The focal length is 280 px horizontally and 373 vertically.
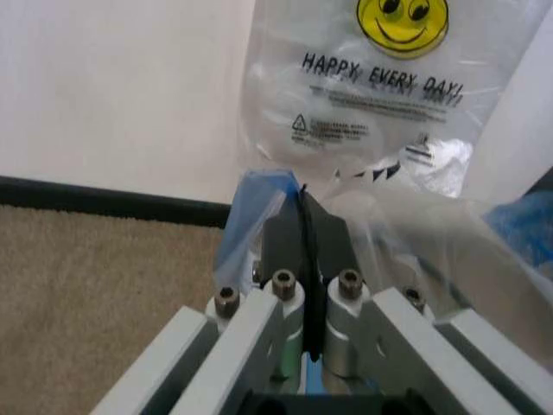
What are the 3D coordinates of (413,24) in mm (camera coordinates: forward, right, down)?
(331, 163, -164)

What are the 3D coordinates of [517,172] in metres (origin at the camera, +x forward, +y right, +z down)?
(0.588, 0.508, -0.058)

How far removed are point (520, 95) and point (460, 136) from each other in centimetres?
16.7

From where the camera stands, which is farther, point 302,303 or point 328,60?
point 328,60

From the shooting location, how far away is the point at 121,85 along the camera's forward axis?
1.242 feet

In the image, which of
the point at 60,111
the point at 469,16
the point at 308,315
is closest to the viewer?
the point at 308,315

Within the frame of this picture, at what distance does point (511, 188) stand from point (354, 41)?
0.524 metres

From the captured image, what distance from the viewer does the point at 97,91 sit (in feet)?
1.247

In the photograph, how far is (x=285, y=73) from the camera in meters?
0.354

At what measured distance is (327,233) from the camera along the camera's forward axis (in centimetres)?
11.1

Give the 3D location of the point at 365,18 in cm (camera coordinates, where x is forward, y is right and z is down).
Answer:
(32.6, 10.5, -16.7)

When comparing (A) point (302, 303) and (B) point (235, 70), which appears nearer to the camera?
(A) point (302, 303)

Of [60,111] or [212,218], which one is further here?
[212,218]

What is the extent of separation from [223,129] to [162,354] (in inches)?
15.54

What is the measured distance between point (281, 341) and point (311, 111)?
323mm

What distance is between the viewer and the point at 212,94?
15.84 inches

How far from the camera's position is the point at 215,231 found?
56.3 cm

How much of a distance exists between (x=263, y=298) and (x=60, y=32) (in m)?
0.402

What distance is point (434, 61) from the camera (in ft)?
1.165

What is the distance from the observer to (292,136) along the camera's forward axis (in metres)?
0.392

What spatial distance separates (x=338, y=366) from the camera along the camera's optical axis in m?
0.091

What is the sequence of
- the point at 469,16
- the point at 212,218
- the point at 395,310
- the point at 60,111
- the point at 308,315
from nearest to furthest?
the point at 395,310
the point at 308,315
the point at 469,16
the point at 60,111
the point at 212,218

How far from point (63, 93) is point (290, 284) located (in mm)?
434
